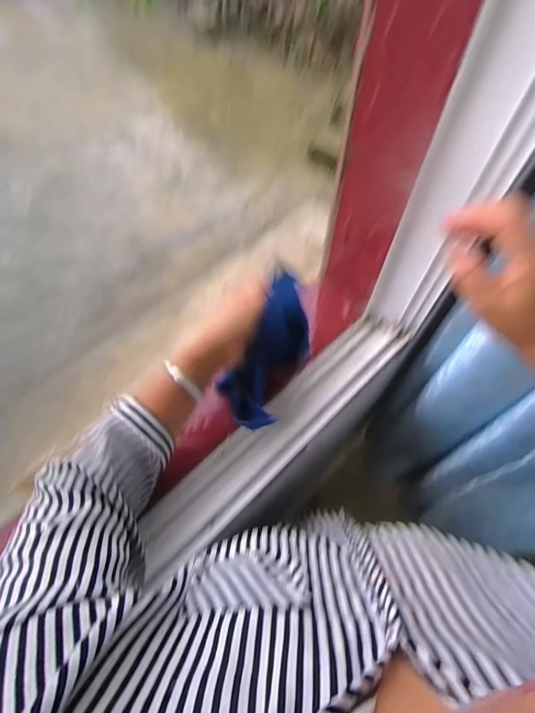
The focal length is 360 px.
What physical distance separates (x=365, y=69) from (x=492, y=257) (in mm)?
209

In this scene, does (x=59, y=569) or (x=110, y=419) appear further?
(x=110, y=419)

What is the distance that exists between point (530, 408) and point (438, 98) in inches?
12.70

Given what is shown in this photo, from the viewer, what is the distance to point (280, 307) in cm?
38.6

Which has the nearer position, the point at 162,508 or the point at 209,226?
the point at 162,508

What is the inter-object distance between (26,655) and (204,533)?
7.61 inches

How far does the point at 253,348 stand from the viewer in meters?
0.400

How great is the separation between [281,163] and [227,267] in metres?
0.936

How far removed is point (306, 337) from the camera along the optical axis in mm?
424

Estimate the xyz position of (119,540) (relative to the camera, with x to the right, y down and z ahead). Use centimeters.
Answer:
(-12.6, 15.6, 30.4)

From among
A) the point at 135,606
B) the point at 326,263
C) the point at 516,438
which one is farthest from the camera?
the point at 326,263

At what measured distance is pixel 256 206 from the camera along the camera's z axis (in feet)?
6.871

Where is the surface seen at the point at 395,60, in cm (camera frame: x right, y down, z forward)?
(10.8, -24.9, 30.3)

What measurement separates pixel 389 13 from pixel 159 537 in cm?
52.2

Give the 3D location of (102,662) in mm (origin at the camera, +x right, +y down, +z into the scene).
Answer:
(-88, 164, 193)

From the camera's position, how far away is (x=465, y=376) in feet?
1.431

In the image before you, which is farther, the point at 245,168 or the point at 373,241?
the point at 245,168

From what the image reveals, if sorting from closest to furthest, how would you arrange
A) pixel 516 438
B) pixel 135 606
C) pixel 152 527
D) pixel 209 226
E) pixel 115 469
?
pixel 135 606 < pixel 115 469 < pixel 152 527 < pixel 516 438 < pixel 209 226

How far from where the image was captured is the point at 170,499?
40.9 centimetres

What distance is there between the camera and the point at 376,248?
1.489 ft

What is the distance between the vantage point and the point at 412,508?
74.1 cm

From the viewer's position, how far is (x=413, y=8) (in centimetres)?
27.0

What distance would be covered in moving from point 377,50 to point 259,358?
300 mm
